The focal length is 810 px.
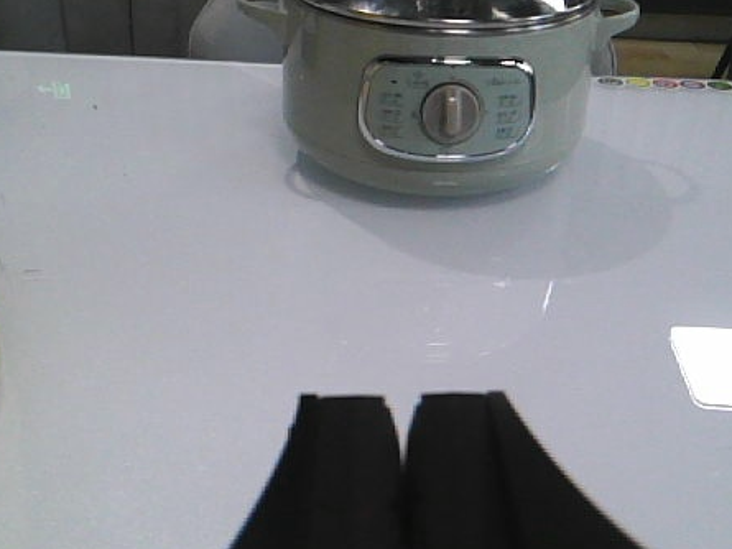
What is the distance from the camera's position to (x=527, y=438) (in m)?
0.104

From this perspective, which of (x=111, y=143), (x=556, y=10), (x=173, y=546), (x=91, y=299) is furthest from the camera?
(x=111, y=143)

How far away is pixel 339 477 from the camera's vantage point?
9.8 cm

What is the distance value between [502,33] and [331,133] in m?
0.140

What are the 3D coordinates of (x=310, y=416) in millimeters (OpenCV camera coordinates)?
(-8, 19, 112)

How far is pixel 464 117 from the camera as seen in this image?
532mm

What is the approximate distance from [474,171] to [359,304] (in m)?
0.137

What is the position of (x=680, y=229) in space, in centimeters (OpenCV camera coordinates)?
(22.9, -3.3, 58.5)

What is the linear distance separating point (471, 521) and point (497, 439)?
0.048 ft

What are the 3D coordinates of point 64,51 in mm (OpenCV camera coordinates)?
(-563, -418, 1529)

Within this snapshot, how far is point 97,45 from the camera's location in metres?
1.527

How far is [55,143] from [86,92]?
4.30 inches

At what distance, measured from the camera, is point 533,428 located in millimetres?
408

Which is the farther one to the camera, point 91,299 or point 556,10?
point 556,10

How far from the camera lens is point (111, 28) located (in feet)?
4.953

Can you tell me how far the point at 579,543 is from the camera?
8.3 cm

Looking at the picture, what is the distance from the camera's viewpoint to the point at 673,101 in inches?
30.98

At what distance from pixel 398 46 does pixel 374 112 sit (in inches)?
1.86

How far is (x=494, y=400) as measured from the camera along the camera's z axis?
114 mm

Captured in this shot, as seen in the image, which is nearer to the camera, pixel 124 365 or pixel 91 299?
pixel 124 365

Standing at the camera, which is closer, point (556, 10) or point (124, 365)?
point (124, 365)

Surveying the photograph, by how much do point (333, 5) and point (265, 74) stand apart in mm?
291

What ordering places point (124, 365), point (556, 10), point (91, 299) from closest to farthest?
1. point (124, 365)
2. point (91, 299)
3. point (556, 10)
